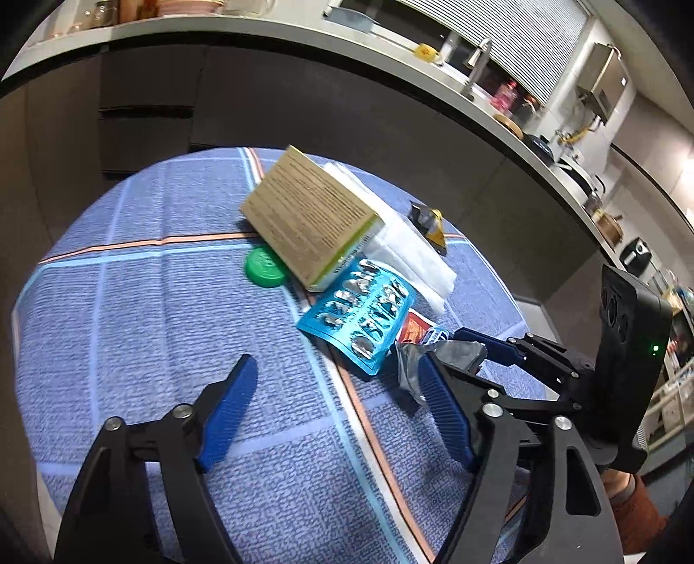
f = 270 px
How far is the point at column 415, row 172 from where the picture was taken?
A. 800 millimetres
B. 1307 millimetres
A
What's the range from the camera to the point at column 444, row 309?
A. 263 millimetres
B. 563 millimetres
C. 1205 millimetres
A
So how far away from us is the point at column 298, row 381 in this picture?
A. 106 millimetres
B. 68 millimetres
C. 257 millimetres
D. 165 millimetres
D
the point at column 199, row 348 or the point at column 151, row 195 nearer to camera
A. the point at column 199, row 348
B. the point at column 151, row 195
A
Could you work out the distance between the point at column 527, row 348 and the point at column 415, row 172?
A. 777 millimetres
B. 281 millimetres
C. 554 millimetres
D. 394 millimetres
A
